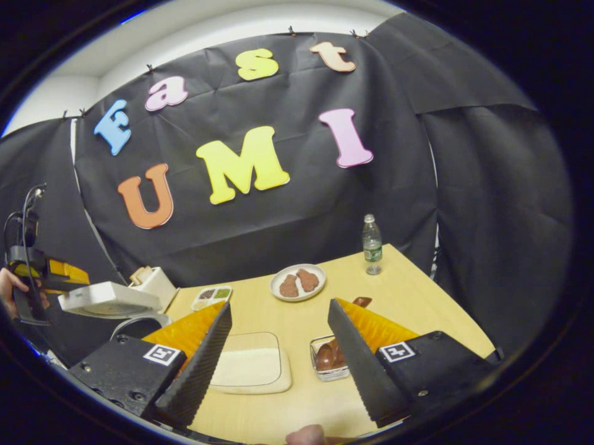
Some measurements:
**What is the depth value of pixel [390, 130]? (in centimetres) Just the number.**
79.4

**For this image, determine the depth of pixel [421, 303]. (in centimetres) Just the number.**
44.0

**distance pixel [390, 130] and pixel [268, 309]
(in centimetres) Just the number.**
101.8

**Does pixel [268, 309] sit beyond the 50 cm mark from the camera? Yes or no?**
Yes

